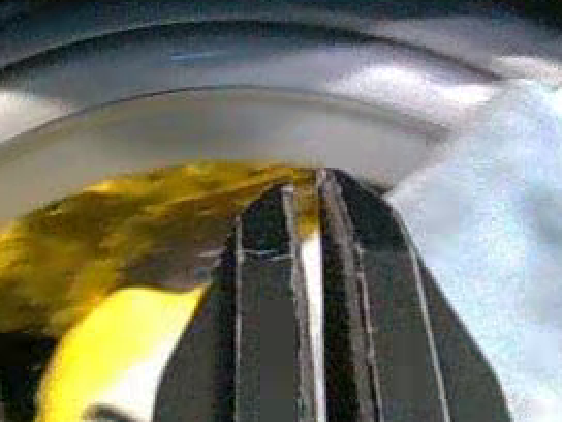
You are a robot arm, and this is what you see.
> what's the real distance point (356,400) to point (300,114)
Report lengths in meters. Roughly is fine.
0.34 meters
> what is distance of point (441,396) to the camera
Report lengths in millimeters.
78 millimeters
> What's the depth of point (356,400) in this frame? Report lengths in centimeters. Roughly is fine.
8 centimeters
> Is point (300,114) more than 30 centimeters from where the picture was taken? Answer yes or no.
yes
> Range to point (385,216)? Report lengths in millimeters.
97 millimeters
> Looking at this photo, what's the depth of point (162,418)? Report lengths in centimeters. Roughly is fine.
8 centimeters
